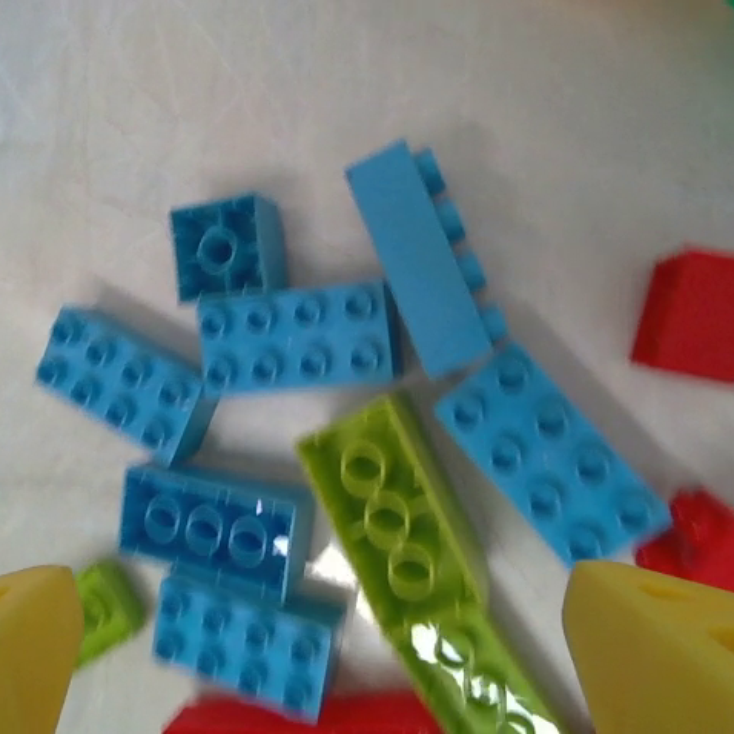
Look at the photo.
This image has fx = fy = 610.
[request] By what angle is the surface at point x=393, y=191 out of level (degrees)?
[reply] 1
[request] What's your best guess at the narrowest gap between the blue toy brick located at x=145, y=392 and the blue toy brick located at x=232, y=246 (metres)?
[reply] 0.02
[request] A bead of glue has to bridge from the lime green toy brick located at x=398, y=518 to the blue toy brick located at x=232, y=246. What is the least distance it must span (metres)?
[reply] 0.05
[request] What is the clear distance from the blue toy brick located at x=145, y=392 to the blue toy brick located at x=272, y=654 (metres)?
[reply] 0.04
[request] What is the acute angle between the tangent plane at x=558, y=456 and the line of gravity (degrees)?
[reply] 89
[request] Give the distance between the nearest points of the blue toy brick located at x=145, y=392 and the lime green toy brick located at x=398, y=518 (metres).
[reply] 0.04
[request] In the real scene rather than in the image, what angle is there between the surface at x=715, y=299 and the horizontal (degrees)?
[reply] 2
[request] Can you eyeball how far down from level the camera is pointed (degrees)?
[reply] 77
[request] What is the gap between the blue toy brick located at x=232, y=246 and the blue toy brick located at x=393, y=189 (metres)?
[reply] 0.03
